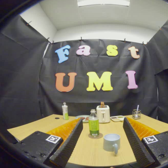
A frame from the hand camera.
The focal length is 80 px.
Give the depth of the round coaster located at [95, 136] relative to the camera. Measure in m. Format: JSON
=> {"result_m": 0.398}
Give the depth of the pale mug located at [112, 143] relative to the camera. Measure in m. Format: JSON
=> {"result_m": 0.232}
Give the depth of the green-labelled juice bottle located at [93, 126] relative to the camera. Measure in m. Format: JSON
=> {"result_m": 0.418}
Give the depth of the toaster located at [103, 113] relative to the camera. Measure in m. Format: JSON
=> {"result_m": 0.677}
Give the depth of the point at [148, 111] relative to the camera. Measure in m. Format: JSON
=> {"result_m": 0.850}
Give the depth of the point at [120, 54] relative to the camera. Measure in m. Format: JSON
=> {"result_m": 1.138}
